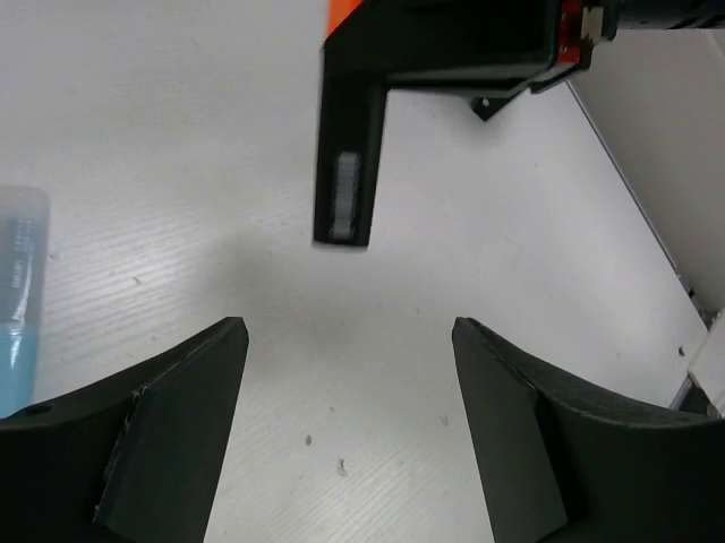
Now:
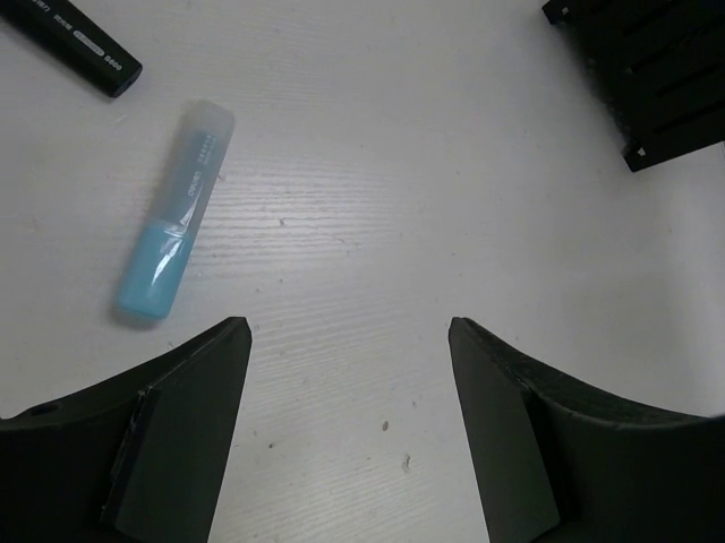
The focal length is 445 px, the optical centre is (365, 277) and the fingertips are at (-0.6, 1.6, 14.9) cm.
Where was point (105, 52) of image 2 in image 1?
out of view
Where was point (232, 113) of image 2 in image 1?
[42, 189]
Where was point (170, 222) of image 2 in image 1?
[1, 322]
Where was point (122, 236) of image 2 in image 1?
out of view
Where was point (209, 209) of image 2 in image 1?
[48, 293]
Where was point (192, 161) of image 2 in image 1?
[7, 252]
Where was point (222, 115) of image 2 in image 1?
[30, 195]
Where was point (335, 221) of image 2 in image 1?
[196, 260]
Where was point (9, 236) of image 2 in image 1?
out of view
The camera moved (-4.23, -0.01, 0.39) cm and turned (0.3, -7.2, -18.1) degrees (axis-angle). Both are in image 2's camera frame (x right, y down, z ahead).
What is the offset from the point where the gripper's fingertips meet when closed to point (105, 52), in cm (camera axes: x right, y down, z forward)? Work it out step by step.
Match in image 1: out of view, so can't triangulate
Depth by eye ≈ 21.1 cm
Right of the camera ≈ -12.5 cm
Down from the camera ≈ -10.9 cm
Offset = (right, down, depth) - fingertips = (-12.5, -10.9, 21.1) - (-0.6, 1.6, 14.9) = (-11.9, -12.5, 6.2) cm
Between the fingers? no
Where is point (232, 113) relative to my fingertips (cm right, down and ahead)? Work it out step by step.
Match in image 1: (42, 189)
Lens distortion: small
With the camera's turn undone = (42, 189) rotated by (-0.3, 7.2, 18.1) degrees = (159, 117)
Parallax in x = 159 - 232 = -73 px
Pixels from centre = 159 - 365 = -206 px
Depth = (focal length · move right - pixels from centre · move ahead) / parallax = (445 · (-4.23) - (-206) · 0.39) / (-73) = (-1882.35 - (-80.34)) / (-73) = -1802.01 / (-73) = 24.7 cm
Right of the camera = (x - centre x) · depth / focal length = (232 - 365) · 24.7 / 445 = -7.4 cm
Down from the camera = (y - centre y) · depth / focal length = (113 - 277) · 24.7 / 445 = -9.1 cm
Offset = (right, down, depth) - fingertips = (-7.4, -9.1, 24.7) - (-0.6, 1.6, 14.9) = (-6.8, -10.7, 9.8) cm
Between the fingers? no
